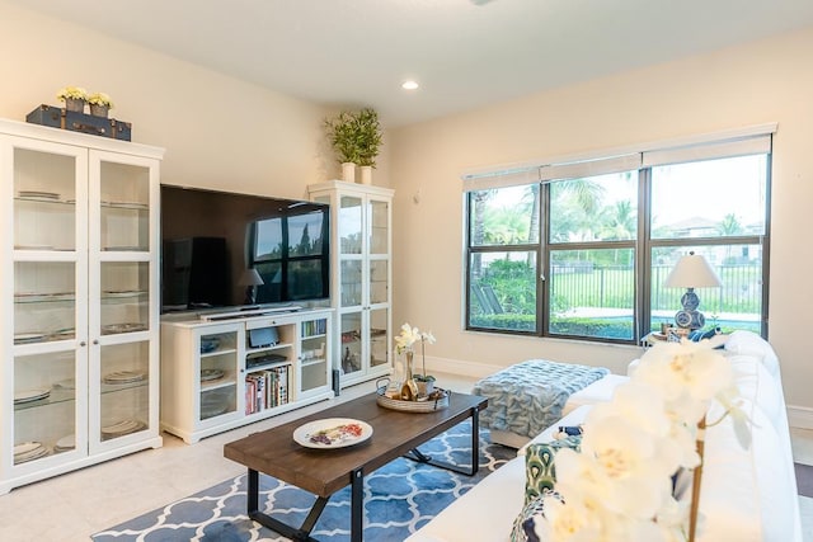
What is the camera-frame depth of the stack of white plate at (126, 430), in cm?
305.3
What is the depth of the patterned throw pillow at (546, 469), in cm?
130.5
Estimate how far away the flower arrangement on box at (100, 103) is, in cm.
293.6
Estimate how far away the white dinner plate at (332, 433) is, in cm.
215.4
